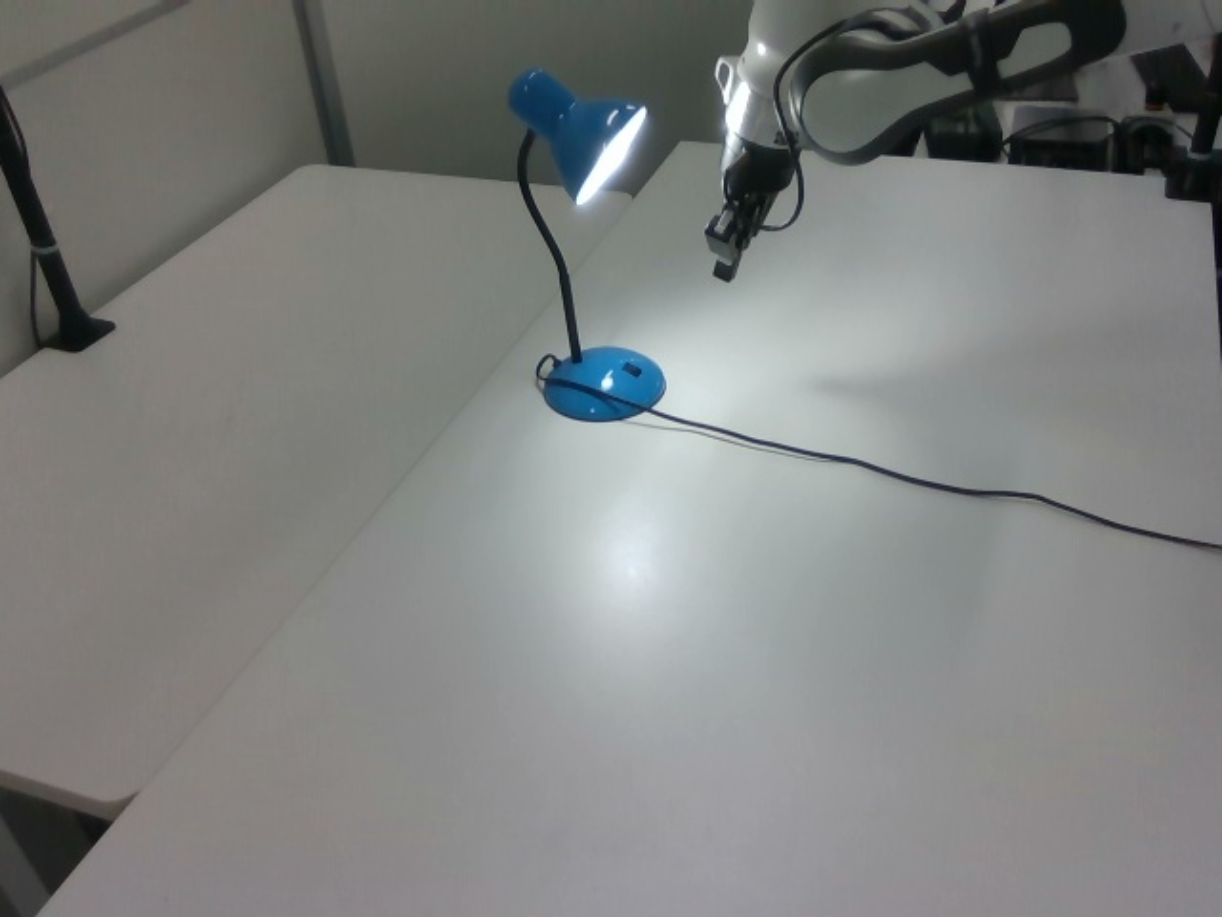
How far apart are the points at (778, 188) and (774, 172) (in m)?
0.021
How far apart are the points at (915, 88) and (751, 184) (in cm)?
23.9
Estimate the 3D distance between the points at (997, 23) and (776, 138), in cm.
25.4
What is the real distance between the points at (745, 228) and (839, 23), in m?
0.233
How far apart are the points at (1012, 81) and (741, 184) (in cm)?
30.3
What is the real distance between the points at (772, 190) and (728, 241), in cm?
6.5
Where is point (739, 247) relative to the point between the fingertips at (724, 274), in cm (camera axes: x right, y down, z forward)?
1.1, -2.0, -4.9
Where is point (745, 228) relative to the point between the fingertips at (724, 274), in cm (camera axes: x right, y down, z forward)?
1.4, -3.5, -7.0
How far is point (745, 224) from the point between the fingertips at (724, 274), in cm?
8.1
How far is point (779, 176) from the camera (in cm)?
112.2
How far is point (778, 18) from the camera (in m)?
1.005
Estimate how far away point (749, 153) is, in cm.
111.5
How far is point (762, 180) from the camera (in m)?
1.121
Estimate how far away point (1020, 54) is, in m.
0.870
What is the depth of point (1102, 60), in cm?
87.1
